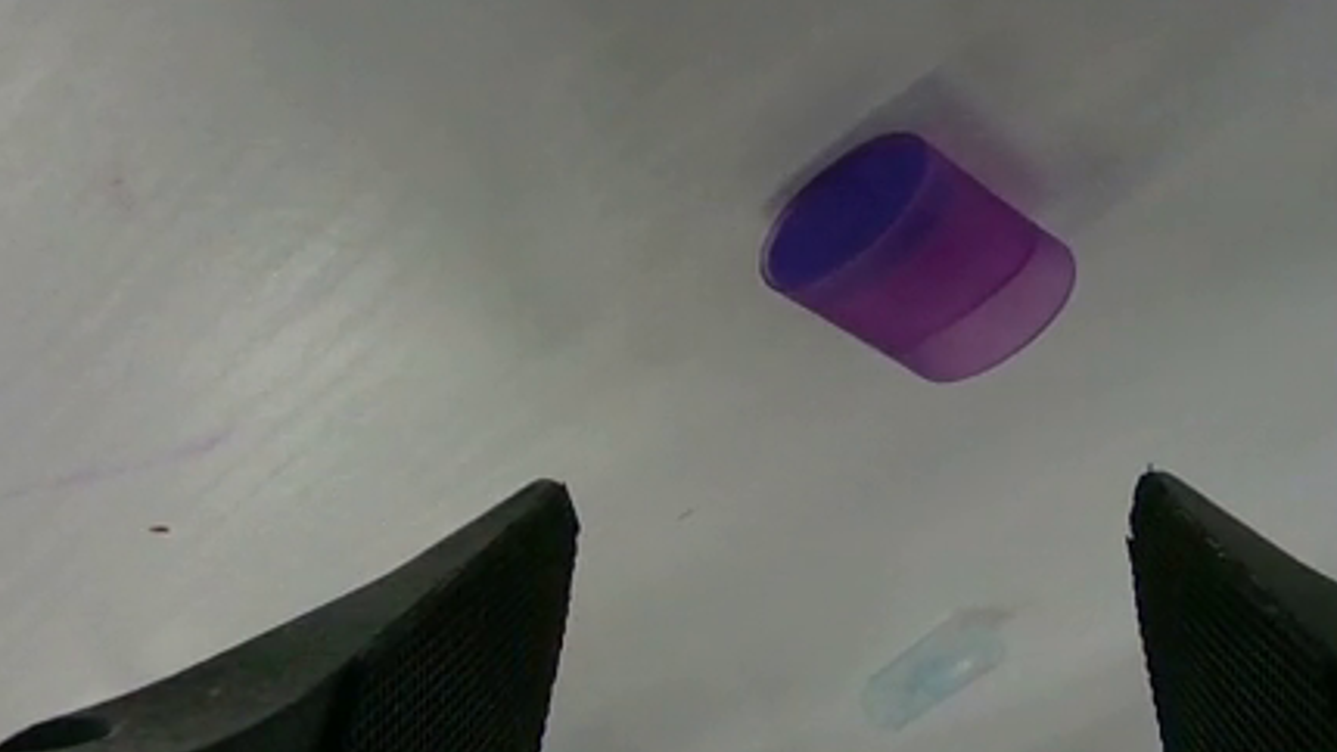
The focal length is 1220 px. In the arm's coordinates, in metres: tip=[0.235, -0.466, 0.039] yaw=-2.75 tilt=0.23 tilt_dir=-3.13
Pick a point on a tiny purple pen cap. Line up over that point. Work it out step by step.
Tiny purple pen cap: pixel (893, 247)
Spot straight below the gripper: (797, 306)
Offset right in the image ≈ 0.010 m
Offset up in the image ≈ 0.024 m
Image right, in the arm's axes = (cos(yaw), sin(yaw)) = (cos(-2.75), sin(-2.75)) = (-0.924, -0.382)
Image up, in the arm's axes = (-sin(yaw), cos(yaw)) = (0.382, -0.924)
Move = offset right × image right + offset up × image up = 0.010 × (-0.924, -0.382) + 0.024 × (0.382, -0.924) = (0.000, -0.026) m
New position = tip + move = (0.235, -0.466) + (0.000, -0.026) = (0.235, -0.492) m
Length of the move = √(0.000² + (-0.026)²) = 0.026 m
Lined up to begin with (within 0.02 m)? 0.026 ≥ 0.02, so no
